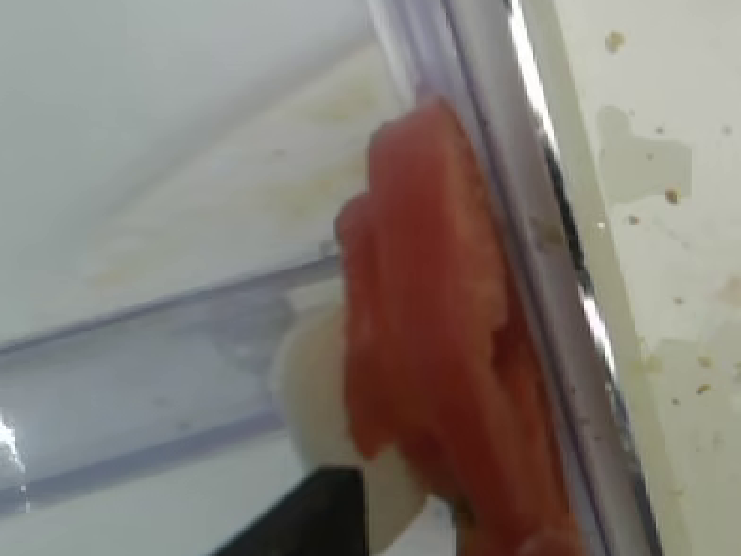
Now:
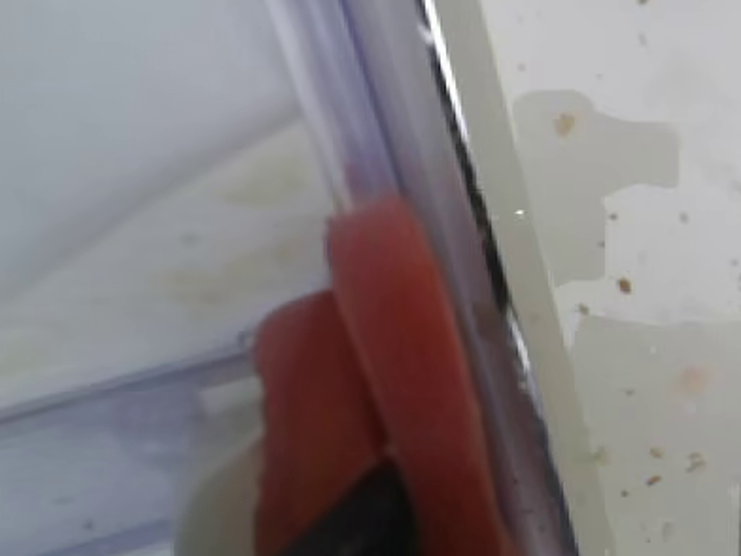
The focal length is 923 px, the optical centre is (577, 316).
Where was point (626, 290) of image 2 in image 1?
[673, 201]
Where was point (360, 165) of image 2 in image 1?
[428, 83]
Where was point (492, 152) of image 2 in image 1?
[548, 68]
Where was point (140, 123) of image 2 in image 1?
[235, 46]
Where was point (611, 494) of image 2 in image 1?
[663, 402]
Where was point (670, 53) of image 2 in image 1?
out of view
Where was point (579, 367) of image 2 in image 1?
[631, 277]
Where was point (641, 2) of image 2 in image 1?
out of view
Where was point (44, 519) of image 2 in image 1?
[146, 420]
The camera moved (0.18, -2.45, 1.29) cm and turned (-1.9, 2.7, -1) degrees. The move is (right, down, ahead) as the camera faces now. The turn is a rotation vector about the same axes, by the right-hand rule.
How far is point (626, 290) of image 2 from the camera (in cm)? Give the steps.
In image 1: (673, 201)
Lens distortion: small
Corrected for the turn = (673, 201) rotated by (1.9, -2.7, 1) degrees = (632, 172)
Shift in y = 172 - 290 = -118 px
Pixels from centre = 172 - 316 = -144 px
Depth = (focal length × move down - pixels from centre × move ahead) / shift = (923 × (-2.45) - (-144) × 1.29) / (-118) = (-2261.35 - (-185.76)) / (-118) = -2075.59 / (-118) = 17.6 cm
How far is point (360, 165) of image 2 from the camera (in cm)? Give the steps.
In image 1: (428, 83)
Lens distortion: small
Corrected for the turn = (428, 83) rotated by (1.9, -2.7, 1) degrees = (386, 45)
Shift in y = 45 - 165 = -120 px
Pixels from centre = 45 - 316 = -271 px
Depth = (focal length × move down - pixels from centre × move ahead) / shift = (923 × (-2.45) - (-271) × 1.29) / (-120) = (-2261.35 - (-349.59)) / (-120) = -1911.76 / (-120) = 15.9 cm
